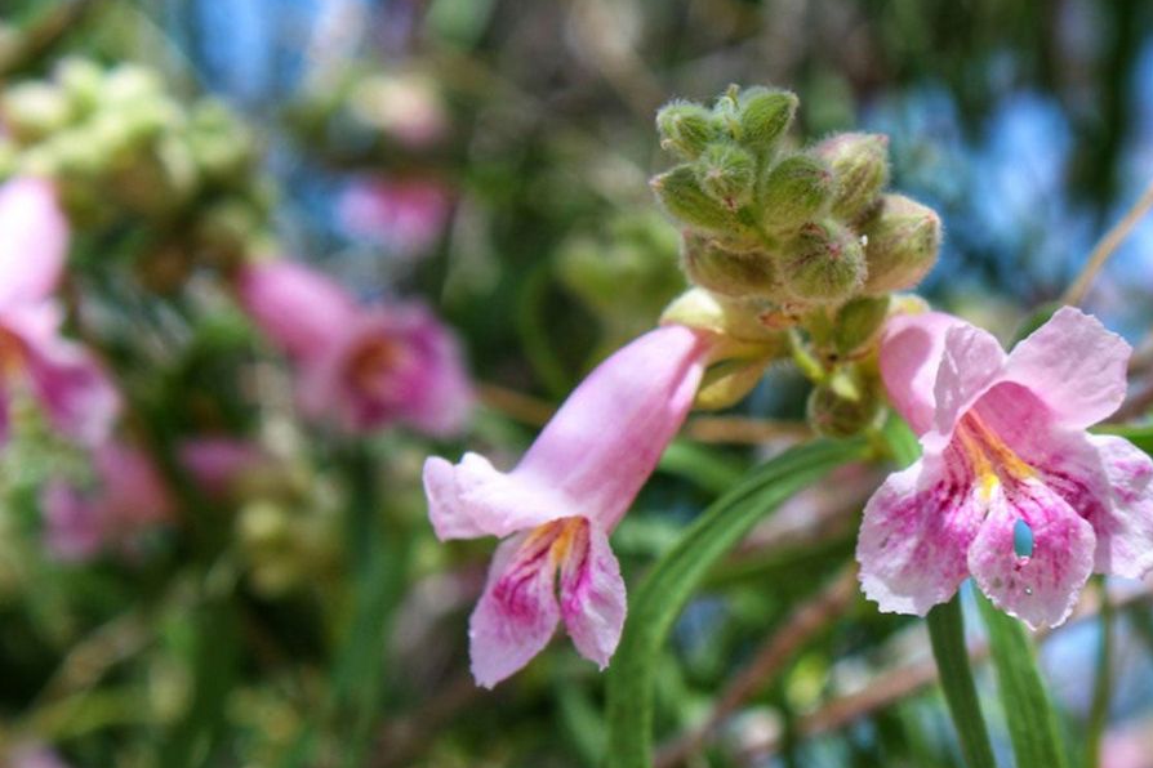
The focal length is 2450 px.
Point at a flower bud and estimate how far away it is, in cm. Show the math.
Location: (700, 209)
Endpoints: (655, 175), (753, 248)
Span in pixels = sqrt((753 - 655)^2 + (248 - 175)^2) = 122 px
Real span: about 1.3 cm
Depth = focal length * real span / span in pixels = 2450 * 1.3 / 122 = 26.1 cm
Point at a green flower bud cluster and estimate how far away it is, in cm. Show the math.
Location: (788, 248)
Endpoints: (729, 89), (860, 427)
Span in pixels = sqrt((860 - 729)^2 + (427 - 89)^2) = 362 px
Real span: about 3.9 cm
Depth = focal length * real span / span in pixels = 2450 * 3.9 / 362 = 26.4 cm
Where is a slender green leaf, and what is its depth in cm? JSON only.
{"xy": [974, 763], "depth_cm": 24.5}
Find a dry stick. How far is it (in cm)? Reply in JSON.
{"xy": [1130, 224], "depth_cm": 31.3}
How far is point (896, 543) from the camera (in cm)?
24.1
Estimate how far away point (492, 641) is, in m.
0.257
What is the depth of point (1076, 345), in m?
0.244
